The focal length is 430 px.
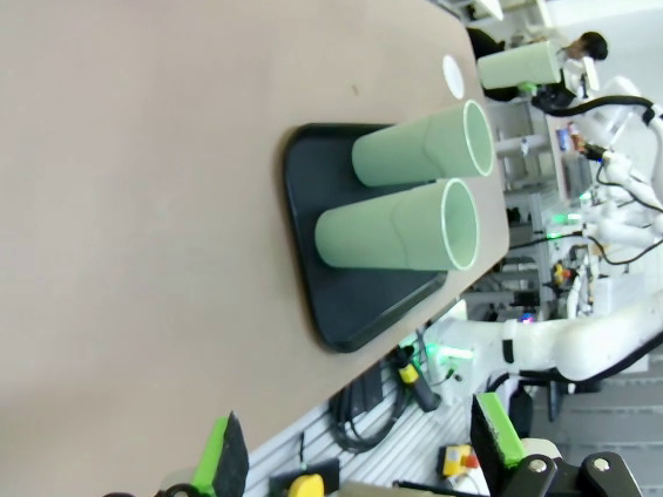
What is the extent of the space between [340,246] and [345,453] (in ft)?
1.47

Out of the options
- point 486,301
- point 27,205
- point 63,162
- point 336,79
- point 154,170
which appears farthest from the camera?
point 486,301

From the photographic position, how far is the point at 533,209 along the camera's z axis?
217.0 cm

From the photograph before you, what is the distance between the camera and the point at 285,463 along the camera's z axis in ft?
1.96

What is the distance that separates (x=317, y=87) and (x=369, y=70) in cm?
13.1

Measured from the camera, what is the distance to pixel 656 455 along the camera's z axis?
8.271ft

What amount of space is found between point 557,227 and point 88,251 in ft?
8.05

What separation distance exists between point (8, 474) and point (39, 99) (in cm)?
27.1

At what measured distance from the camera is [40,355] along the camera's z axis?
243mm

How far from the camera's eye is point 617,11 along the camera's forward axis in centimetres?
265.3

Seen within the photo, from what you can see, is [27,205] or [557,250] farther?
[557,250]

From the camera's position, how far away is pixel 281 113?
1.447 ft

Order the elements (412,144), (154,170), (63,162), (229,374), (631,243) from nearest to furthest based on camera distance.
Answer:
(63,162) < (154,170) < (229,374) < (412,144) < (631,243)

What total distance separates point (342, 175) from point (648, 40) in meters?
4.57

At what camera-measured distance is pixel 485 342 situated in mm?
896

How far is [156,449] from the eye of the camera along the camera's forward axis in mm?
303

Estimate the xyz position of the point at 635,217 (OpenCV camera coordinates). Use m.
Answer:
(1.670, -0.176, 1.930)

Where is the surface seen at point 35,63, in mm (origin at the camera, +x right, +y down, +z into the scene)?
(-221, -139, 243)

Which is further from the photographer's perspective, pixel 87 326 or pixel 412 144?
pixel 412 144

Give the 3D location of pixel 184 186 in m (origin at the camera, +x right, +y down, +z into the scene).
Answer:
(-0.125, -0.053, 0.348)

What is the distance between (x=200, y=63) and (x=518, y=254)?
236.1cm

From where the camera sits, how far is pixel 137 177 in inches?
12.36

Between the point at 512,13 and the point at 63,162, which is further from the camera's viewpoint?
the point at 512,13
